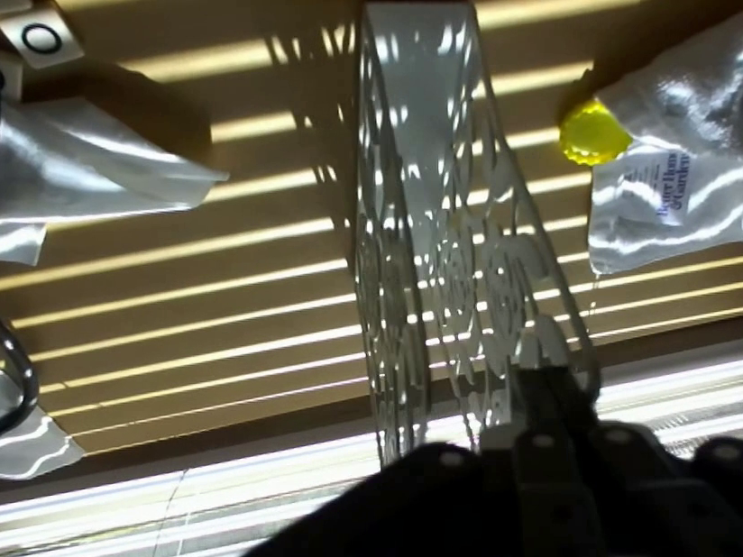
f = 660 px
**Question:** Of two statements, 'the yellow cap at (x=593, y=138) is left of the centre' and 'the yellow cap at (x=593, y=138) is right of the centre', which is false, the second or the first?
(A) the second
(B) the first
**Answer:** (B) the first

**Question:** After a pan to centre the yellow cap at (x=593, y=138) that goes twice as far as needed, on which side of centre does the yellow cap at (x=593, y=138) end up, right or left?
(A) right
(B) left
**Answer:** (B) left

